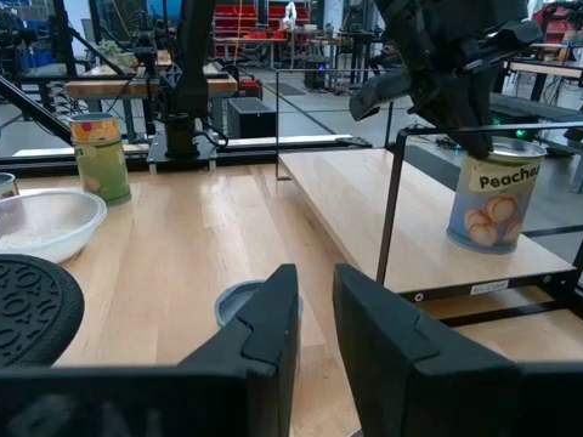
How long is the green-yellow can from one end to the other (cm)? Return JSON.
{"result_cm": 9.3}
Where along the depth axis is the green-yellow can, counting from the camera (cm)? Return JSON.
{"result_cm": 54.3}
Any idea how wide the green-yellow can is (cm)? Return JSON.
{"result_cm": 6.2}
